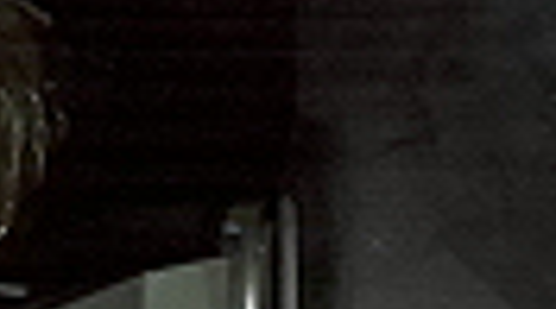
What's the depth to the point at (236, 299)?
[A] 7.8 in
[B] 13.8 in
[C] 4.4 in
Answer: [B]
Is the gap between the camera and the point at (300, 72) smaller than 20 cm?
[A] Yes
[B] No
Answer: [B]
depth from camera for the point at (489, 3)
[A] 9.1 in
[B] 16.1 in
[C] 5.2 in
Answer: [B]
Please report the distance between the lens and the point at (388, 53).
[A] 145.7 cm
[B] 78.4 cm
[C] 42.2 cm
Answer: [C]
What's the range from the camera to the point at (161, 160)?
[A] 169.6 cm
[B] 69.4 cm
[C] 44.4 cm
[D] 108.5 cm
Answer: [C]
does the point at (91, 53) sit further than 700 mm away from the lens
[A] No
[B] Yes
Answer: [A]
